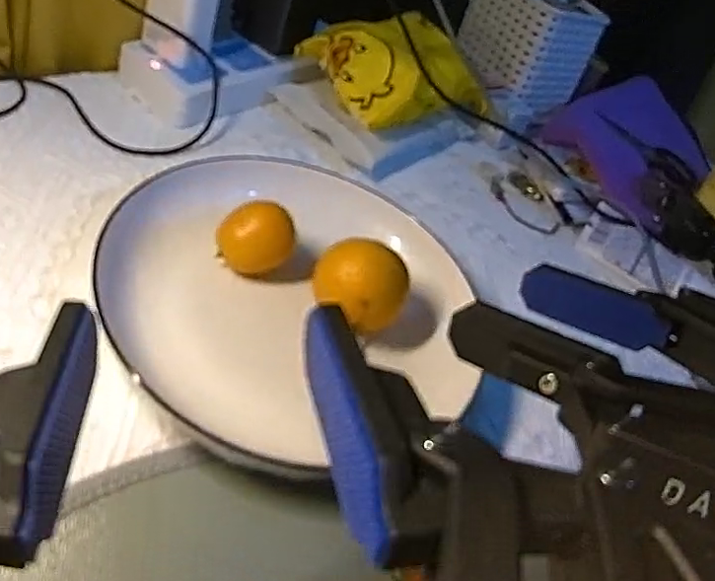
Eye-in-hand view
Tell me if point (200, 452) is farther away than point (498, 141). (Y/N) N
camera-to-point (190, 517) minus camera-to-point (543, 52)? around -25.4 centimeters
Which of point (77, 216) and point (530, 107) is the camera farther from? point (530, 107)
